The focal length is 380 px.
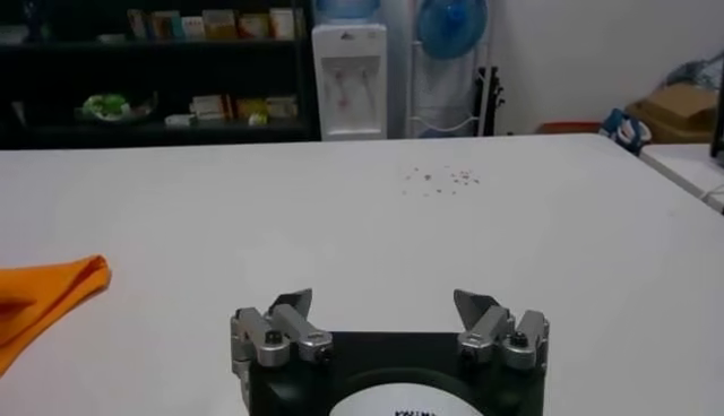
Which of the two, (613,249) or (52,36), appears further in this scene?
(52,36)

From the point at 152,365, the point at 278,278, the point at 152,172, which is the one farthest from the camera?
the point at 152,172

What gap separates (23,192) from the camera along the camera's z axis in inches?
21.88

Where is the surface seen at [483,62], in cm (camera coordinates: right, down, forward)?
(56.3, -71.6, 178.8)

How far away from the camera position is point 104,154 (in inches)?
26.58

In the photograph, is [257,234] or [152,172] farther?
[152,172]

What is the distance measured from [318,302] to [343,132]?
4.562 feet

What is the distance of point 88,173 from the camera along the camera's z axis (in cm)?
60.6

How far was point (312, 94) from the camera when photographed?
1.902m

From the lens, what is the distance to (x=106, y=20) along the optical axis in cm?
180.8

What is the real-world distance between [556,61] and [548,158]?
5.025ft

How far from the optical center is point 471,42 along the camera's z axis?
142.7 cm

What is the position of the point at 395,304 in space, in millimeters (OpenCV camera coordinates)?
(27, 84, 342)

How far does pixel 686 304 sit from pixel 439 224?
0.239m

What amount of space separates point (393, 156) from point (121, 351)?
0.450 m

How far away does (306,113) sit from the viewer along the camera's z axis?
71.74 inches

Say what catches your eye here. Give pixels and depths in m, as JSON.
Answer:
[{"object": "shirt", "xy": [44, 296], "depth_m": 0.349}]

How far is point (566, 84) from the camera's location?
1.870 m
